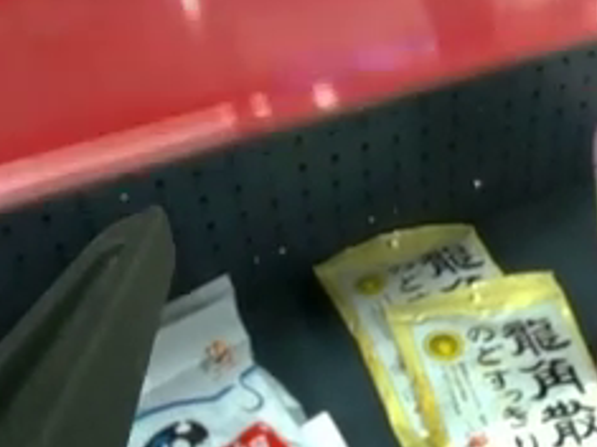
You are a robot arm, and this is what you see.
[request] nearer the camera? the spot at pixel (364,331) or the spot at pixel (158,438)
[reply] The spot at pixel (158,438)
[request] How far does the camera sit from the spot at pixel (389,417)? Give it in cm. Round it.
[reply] 56 centimetres
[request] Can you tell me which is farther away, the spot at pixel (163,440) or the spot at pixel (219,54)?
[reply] The spot at pixel (163,440)
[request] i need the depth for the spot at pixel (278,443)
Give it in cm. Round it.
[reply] 51 centimetres
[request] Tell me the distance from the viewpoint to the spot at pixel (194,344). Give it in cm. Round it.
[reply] 56 centimetres
